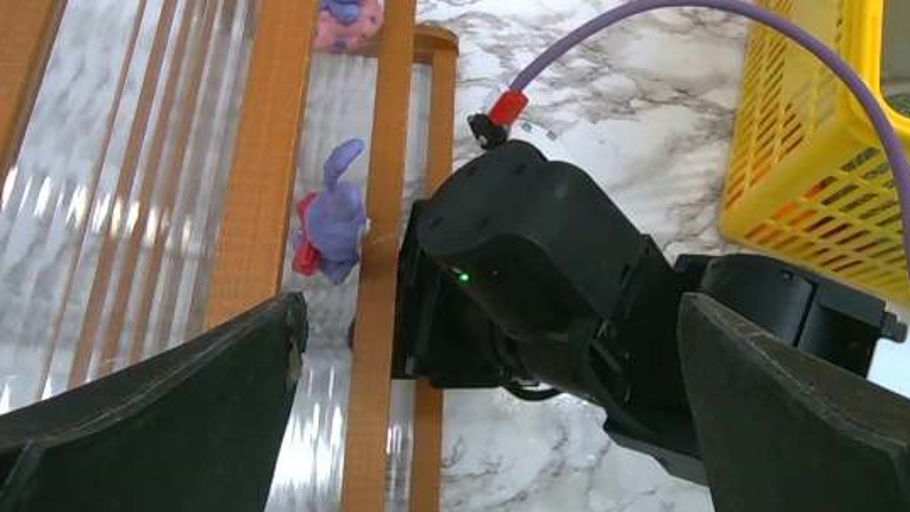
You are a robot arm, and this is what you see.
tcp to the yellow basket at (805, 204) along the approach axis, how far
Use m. 0.244
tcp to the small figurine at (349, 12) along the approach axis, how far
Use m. 0.245
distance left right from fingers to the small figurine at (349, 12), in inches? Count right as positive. -3.4
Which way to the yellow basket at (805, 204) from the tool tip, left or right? right
